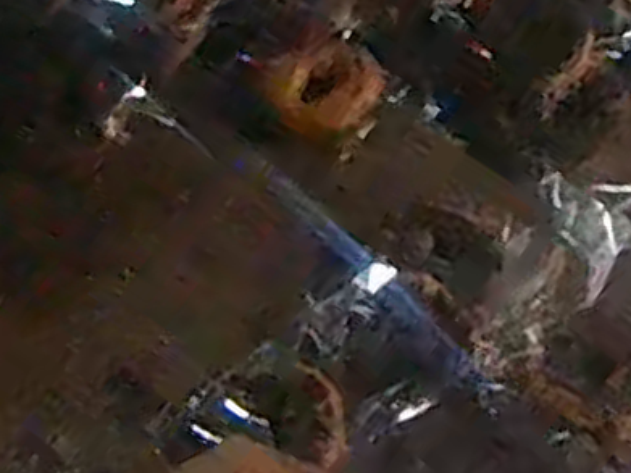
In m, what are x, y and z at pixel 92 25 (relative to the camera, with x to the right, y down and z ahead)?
(-0.163, -0.155, 0.773)

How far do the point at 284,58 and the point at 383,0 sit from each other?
8.6 centimetres

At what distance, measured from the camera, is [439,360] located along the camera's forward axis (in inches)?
28.49

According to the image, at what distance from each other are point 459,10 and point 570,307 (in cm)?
23.5

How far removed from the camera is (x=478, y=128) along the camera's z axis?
0.806 meters

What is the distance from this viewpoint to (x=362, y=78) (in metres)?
0.812

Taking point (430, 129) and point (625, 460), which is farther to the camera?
point (430, 129)

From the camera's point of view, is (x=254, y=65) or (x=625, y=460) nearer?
(x=625, y=460)

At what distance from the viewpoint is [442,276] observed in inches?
29.42

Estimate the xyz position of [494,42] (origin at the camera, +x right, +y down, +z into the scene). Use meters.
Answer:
(0.133, -0.145, 0.821)

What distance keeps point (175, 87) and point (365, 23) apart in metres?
0.151

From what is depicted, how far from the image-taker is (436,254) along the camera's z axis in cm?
75.8

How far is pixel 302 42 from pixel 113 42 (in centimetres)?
14.1

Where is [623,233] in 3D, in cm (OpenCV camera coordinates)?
(21.2, -0.3, 78.3)

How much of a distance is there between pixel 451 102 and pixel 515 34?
70 mm

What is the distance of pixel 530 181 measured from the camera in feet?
2.592

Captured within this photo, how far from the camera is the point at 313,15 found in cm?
80.6

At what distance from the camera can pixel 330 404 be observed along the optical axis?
0.709 m

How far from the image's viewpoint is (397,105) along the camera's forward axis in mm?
812

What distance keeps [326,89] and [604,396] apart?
286 millimetres
